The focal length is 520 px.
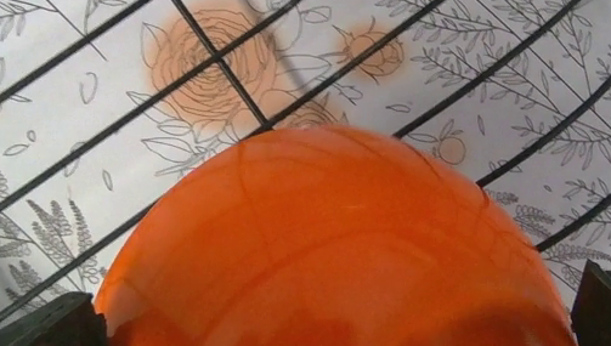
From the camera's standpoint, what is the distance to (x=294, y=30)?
18.3 centimetres

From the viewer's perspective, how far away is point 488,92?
0.185 m

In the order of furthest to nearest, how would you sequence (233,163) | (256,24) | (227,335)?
1. (256,24)
2. (233,163)
3. (227,335)

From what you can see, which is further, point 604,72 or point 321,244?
point 604,72

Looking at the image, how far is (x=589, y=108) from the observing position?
18.6 centimetres

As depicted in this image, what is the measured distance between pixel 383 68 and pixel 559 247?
0.091 meters

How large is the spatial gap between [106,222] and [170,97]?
4.8 cm

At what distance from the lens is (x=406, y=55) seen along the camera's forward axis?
0.184m

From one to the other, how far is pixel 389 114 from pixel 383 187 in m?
0.092

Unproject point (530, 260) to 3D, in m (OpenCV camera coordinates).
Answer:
(0.043, 0.016, 0.098)

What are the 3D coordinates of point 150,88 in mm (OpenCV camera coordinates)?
(-54, -30, 182)

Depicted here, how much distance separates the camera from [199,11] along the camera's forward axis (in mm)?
182

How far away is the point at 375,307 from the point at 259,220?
26 mm

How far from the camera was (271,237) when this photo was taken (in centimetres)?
8.9

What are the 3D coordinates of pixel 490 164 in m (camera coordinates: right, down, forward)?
(0.067, -0.003, 0.185)

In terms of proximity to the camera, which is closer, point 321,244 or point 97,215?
point 321,244

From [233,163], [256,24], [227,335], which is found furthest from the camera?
[256,24]

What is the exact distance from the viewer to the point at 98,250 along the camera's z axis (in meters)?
0.182

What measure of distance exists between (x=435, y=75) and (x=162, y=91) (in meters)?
0.097

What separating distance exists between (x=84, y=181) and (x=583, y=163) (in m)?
0.177

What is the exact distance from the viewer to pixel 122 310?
0.096 m

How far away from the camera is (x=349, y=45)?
0.183m

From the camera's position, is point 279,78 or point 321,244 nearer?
point 321,244
